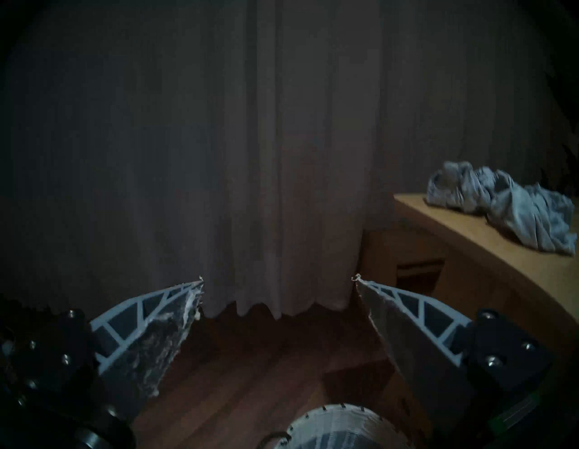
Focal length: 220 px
1. Give the depth of the surface at column 242, row 269 relative to the camera. In centimeters, please. A rough figure will do. Don't use digits.
ninety-seven centimetres
2. How much distance separates the camera from the surface at column 193, row 163 (centimeters)? A rough figure will do. Don't use digits.
seventy-seven centimetres
3. Where along the depth axis is the surface at column 117, row 59, counting from the camera (centimeters)? A rough figure will do. Don't use digits.
fifty-seven centimetres
4. The surface at column 205, row 377 is less than 180 centimetres from camera, true? (Y/N)
Y
5. What's the camera depth reading for the surface at column 180, row 326 (centimeters)? A rough figure will do. Don't use digits.
nine centimetres
6. Distance of the surface at column 242, row 269 relative to the surface at column 239, row 32 (centimeters)? A rough figure will do. Don't use digits.
eighty-eight centimetres
7. distance camera the surface at column 182, row 411
In centimeters, please. A rough figure will do. Don't use digits.
sixty-three centimetres
